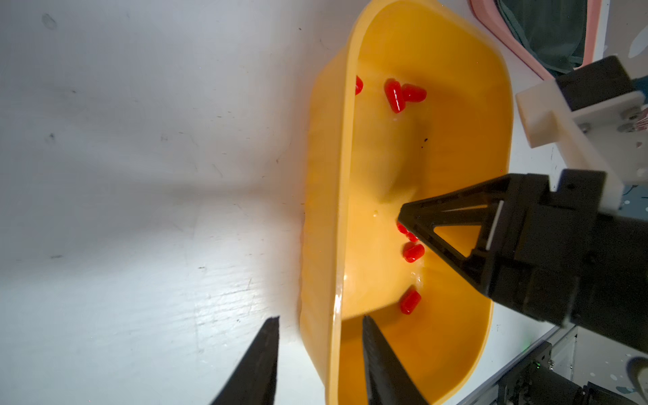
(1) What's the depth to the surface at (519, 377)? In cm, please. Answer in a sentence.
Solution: From the lens, the surface at (519, 377) is about 38.6 centimeters away.
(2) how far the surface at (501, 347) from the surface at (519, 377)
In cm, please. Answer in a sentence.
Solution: Measured in 3D, the distance from the surface at (501, 347) to the surface at (519, 377) is 8.2 centimeters.
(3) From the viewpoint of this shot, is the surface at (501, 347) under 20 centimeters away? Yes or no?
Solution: No
